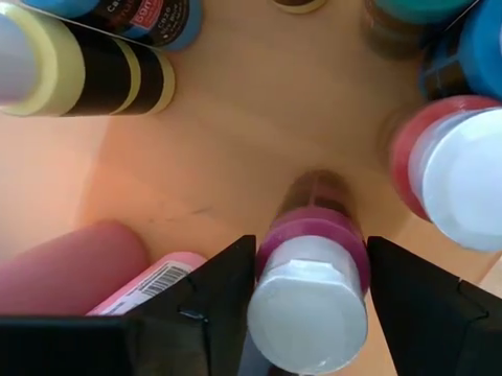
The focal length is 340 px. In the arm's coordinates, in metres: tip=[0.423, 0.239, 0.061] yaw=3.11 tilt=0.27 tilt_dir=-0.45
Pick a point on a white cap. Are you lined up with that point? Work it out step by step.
White cap: pixel (310, 245)
Spot straight below the gripper: (310, 250)
Offset right in the picture ≈ 0.004 m
Offset up in the picture ≈ 0.011 m
Picture right, in the arm's axes = (cos(yaw), sin(yaw)) = (cos(3.11), sin(3.11)) = (-1.000, 0.032)
Picture up, in the arm's axes = (-sin(yaw), cos(yaw)) = (-0.032, -1.000)
Move = offset right × picture right + offset up × picture up = 0.004 × (-1.000, 0.032) + 0.011 × (-0.032, -1.000) = (-0.004, -0.011) m
Target = tip + move = (0.423, 0.239) + (-0.004, -0.011) = (0.419, 0.228) m
Distance to move = √((-0.004)² + (-0.011)²) = 0.012 m
Lined up (within 0.02 m)? 0.012 < 0.02, so yes
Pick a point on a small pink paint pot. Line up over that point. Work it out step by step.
Small pink paint pot: pixel (306, 312)
Spot straight below the gripper: (310, 250)
Offset right in the picture ≈ 0.006 m
Offset up in the picture ≈ 0.002 m
Picture right, in the arm's axes = (cos(yaw), sin(yaw)) = (cos(3.11), sin(3.11)) = (-1.000, 0.032)
Picture up, in the arm's axes = (-sin(yaw), cos(yaw)) = (-0.032, -1.000)
Move = offset right × picture right + offset up × picture up = 0.006 × (-1.000, 0.032) + 0.002 × (-0.032, -1.000) = (-0.006, -0.002) m
Target = tip + move = (0.423, 0.239) + (-0.006, -0.002) = (0.417, 0.237) m
Distance to move = √((-0.006)² + (-0.002)²) = 0.006 m
Lined up already (within 0.02 m)? 0.006 < 0.02, so yes
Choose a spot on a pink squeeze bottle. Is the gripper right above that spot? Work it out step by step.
Pink squeeze bottle: pixel (41, 277)
Spot straight below the gripper: (310, 250)
Offset right in the picture ≈ -0.111 m
Offset up in the picture ≈ -0.023 m
Picture right, in the arm's axes = (cos(yaw), sin(yaw)) = (cos(3.11), sin(3.11)) = (-1.000, 0.032)
Picture up, in the arm's axes = (-sin(yaw), cos(yaw)) = (-0.032, -1.000)
Move = offset right × picture right + offset up × picture up = -0.111 × (-1.000, 0.032) + (-0.023) × (-0.032, -1.000) = (0.112, 0.019) m
Target = tip + move = (0.423, 0.239) + (0.112, 0.019) = (0.535, 0.258) m
Distance to move = √(0.112² + 0.019²) = 0.114 m
Lined up (within 0.02 m)? 0.114 ≥ 0.02, so no
